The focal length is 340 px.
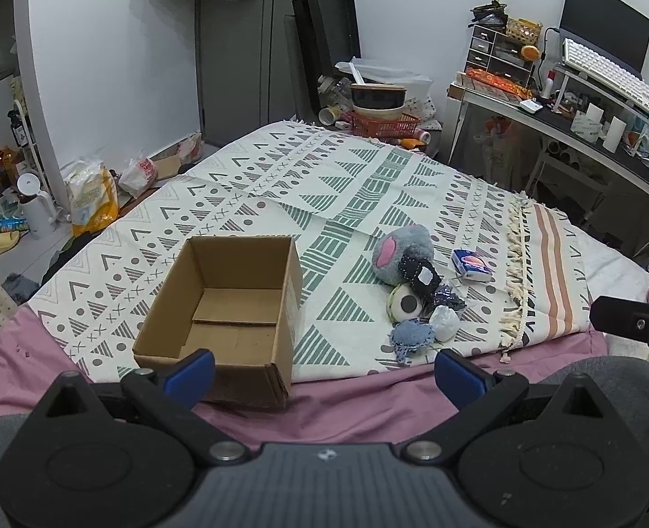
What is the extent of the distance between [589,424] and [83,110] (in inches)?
64.12

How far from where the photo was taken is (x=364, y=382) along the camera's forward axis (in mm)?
377

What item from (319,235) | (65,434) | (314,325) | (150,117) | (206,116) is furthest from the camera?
(206,116)

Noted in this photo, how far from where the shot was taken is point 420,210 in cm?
65.0

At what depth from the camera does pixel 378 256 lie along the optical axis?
49.0 centimetres

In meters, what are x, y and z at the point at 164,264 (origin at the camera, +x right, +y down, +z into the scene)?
(-0.268, 0.000, 0.524)

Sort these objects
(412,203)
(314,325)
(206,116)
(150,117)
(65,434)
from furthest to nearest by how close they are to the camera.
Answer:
(206,116), (150,117), (412,203), (314,325), (65,434)

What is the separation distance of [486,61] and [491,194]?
0.50m

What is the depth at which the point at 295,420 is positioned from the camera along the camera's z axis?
345 mm

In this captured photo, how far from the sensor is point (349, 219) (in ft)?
2.03

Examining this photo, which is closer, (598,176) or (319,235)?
(319,235)

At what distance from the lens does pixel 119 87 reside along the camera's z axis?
1.17 metres

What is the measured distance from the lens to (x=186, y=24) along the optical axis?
1.30m

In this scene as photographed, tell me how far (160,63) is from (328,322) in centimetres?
158.9

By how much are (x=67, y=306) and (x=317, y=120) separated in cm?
92.9

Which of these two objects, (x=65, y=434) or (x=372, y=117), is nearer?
(x=65, y=434)

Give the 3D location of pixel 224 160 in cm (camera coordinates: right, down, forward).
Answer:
(-24.2, -25.2, 76.9)

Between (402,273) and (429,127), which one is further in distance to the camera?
(429,127)

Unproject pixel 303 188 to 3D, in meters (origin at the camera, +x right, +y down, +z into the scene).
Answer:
(-0.044, -0.158, 0.695)

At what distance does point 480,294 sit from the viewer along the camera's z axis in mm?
503

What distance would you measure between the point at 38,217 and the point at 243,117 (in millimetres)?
1137

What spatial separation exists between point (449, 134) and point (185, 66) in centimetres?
140.4

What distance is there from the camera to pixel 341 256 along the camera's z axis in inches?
21.55
